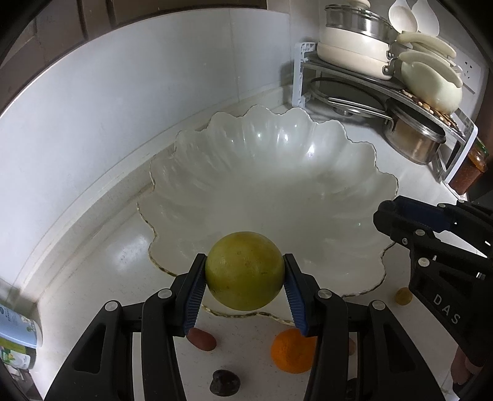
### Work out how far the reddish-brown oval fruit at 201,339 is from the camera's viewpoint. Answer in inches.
Roughly 6in from the viewpoint.

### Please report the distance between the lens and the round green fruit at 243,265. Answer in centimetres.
About 9cm from the camera.

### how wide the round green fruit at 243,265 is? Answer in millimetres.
That'd be about 43mm.

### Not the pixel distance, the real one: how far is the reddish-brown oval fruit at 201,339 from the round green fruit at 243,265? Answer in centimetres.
About 12cm, straight-line.

